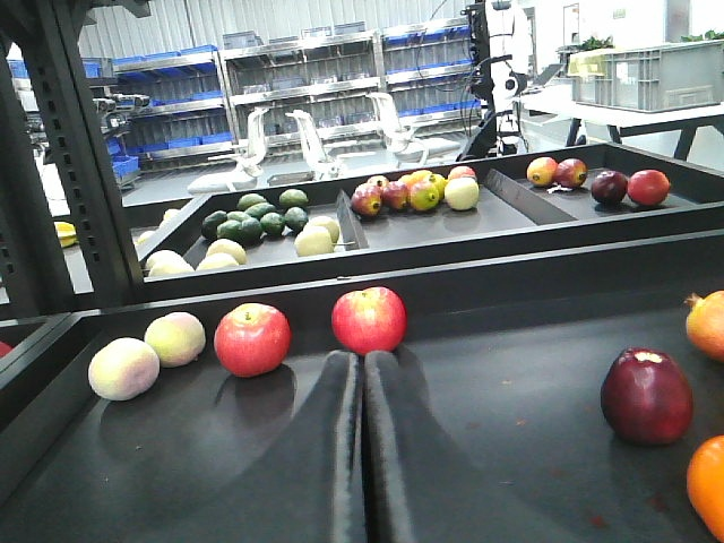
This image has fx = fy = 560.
(1) which of the spot at (65,103) and the spot at (601,509) does the camera see from farther away
Solution: the spot at (65,103)
(2) distance from the spot at (65,103) to the spot at (505,35)? (in millimeters)
Solution: 1810 mm
(3) Which sits closer to the camera, the spot at (505,35) or the spot at (54,135), in this frame?
Solution: the spot at (54,135)
(4) Depth check: is the spot at (100,317) in front of the spot at (490,138) from the camera's point of view?
Solution: yes
(5) What depth does the camera see the spot at (593,91) at? (in millimeters)
Solution: 2386 mm
